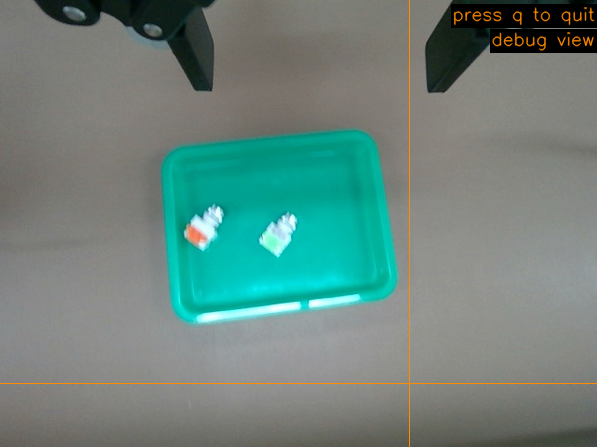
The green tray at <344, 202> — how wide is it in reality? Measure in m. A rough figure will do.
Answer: It's about 0.34 meters across.
